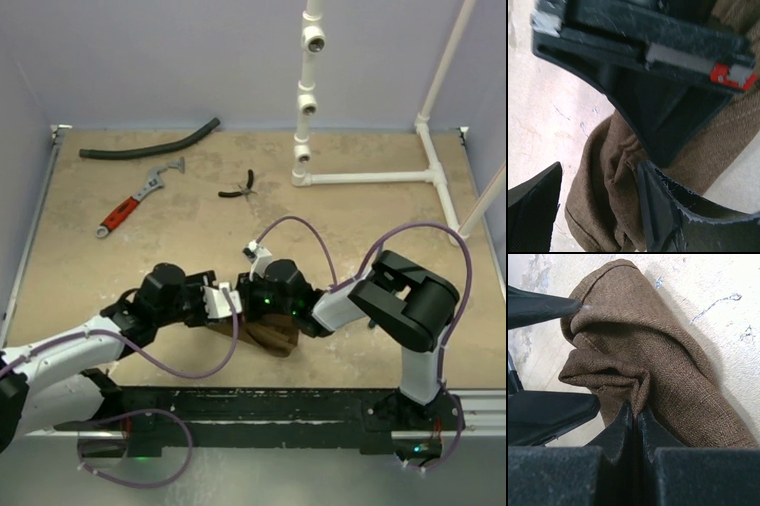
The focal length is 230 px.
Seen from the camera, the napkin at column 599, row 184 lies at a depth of 18.2 centimetres.
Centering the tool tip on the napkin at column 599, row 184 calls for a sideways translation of 0.5 centimetres to the left.
